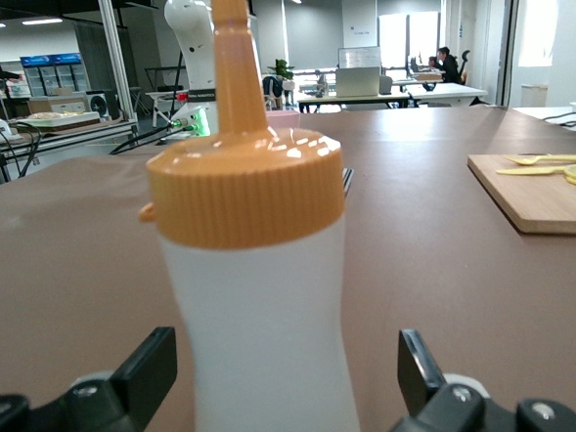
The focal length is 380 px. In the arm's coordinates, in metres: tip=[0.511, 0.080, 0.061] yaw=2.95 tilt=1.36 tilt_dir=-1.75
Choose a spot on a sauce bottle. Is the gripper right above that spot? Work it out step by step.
Sauce bottle: at (256, 284)
Going straight down, the gripper lands: below the image
Error right in the image ≈ -0.001 m
Error up in the image ≈ -0.051 m (measured parallel to the ground, though from here the point appears above the landing spot)
Image right, in the arm's axes = (cos(yaw), sin(yaw)) = (cos(2.95), sin(2.95)) = (-0.982, 0.190)
Image up, in the arm's axes = (-sin(yaw), cos(yaw)) = (-0.190, -0.982)
Move = error right × image right + error up × image up = -0.001 × (-0.982, 0.190) + (-0.051) × (-0.190, -0.982) = (0.011, 0.050) m
Goal = tip + move = (0.511, 0.080) + (0.011, 0.050) = (0.522, 0.130) m
Length of the move = √(0.011² + 0.050²) = 0.051 m
Lined up (within 0.02 m)? 0.051 ≥ 0.02, so no
